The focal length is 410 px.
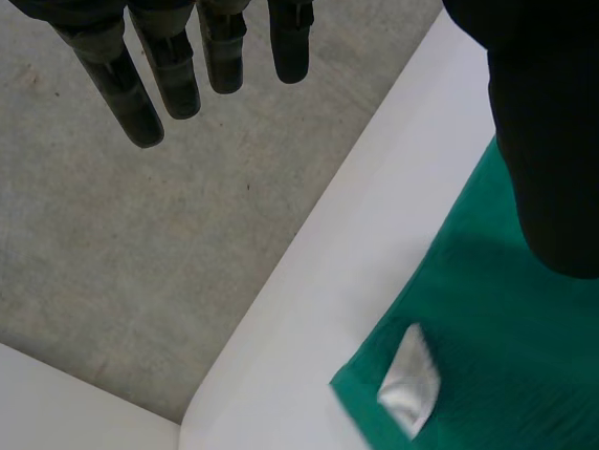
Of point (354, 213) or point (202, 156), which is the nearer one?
point (354, 213)

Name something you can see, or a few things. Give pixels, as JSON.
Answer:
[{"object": "small white label", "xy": [409, 385]}]

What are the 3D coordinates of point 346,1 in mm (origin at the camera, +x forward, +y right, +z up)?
(612, 69, 329)

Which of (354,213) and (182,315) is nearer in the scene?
(354,213)

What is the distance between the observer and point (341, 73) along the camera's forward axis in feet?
2.037

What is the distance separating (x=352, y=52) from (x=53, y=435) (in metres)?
0.632

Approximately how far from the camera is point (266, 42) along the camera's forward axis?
590 millimetres

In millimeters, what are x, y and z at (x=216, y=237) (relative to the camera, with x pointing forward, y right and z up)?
(604, -122, -19)

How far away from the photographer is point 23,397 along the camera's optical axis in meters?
0.486

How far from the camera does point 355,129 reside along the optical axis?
63.3 centimetres

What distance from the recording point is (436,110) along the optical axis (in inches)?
17.69

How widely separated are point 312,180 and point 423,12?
1.034ft

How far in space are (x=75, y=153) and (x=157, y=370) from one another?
1.078 ft

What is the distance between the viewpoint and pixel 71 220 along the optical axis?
558 mm

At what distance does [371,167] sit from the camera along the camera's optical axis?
52.2 centimetres

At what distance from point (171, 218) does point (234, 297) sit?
14.8cm

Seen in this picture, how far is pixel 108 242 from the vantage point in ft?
1.876
